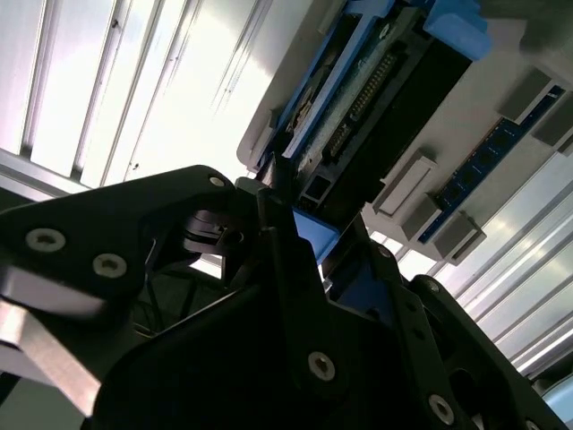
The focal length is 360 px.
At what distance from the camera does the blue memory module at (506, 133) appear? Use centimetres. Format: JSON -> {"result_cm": 24.3}
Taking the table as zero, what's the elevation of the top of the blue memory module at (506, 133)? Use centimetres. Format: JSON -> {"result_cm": 3.1}
